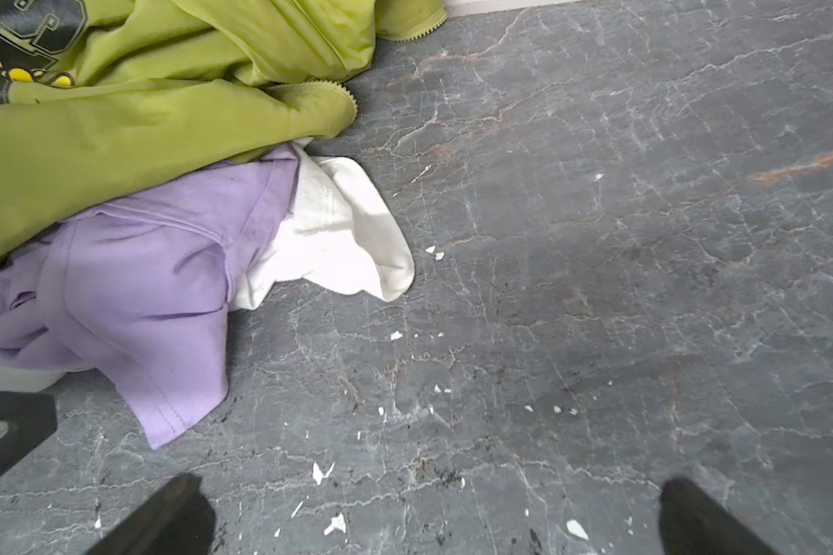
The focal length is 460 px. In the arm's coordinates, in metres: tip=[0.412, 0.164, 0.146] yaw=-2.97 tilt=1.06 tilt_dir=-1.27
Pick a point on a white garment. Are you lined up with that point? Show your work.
White garment: pixel (330, 242)
Spot straight below the gripper: (498, 527)
Offset right in the image: about -0.081 m
Offset up in the image: about 0.129 m
Image right, in the arm's axes = (cos(yaw), sin(yaw)) = (cos(-2.97), sin(-2.97)) = (-0.985, -0.171)
Image up, in the arm's axes = (-sin(yaw), cos(yaw)) = (0.171, -0.985)
Move = offset right * image right + offset up * image up = -0.081 * (-0.985, -0.171) + 0.129 * (0.171, -0.985) = (0.102, -0.113) m
Target = tip + move = (0.412, 0.164) + (0.102, -0.113) = (0.514, 0.051) m
Length of the move = sqrt(0.102^2 + (-0.113)^2) = 0.152 m
Lined up (within 0.02 m)? 0.152 >= 0.02, so no
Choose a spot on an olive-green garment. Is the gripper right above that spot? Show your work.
Olive-green garment: pixel (88, 142)
Spot straight below the gripper: (498, 527)
Offset right in the image: about -0.189 m
Offset up in the image: about 0.160 m
Image right, in the arm's axes = (cos(yaw), sin(yaw)) = (cos(-2.97), sin(-2.97)) = (-0.985, -0.171)
Image up, in the arm's axes = (-sin(yaw), cos(yaw)) = (0.171, -0.985)
Move = offset right * image right + offset up * image up = -0.189 * (-0.985, -0.171) + 0.160 * (0.171, -0.985) = (0.214, -0.125) m
Target = tip + move = (0.412, 0.164) + (0.214, -0.125) = (0.626, 0.039) m
Length of the move = sqrt(0.214^2 + (-0.125)^2) = 0.248 m
Lined up (within 0.02 m)? 0.248 >= 0.02, so no
